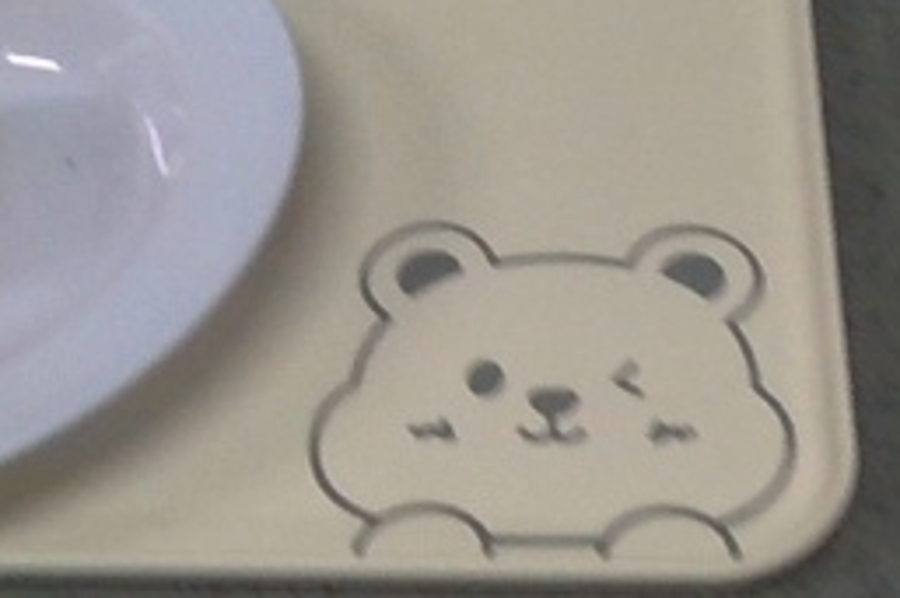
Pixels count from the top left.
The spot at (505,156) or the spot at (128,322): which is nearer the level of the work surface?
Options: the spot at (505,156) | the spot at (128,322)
the spot at (505,156)
